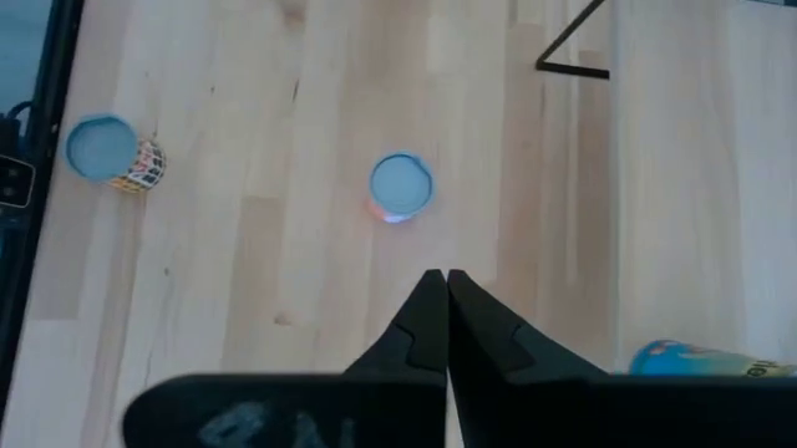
1. How wide does the hand have to open to take the pattern-labelled can @ (117, 157)? A rough figure will do.
Best guess: 0.06 meters.
